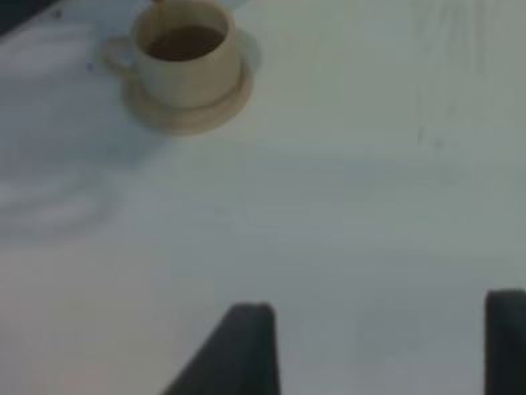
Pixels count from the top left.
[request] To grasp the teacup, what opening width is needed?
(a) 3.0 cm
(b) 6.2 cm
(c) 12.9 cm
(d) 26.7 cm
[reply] b
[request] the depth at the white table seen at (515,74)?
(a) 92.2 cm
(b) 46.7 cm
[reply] b
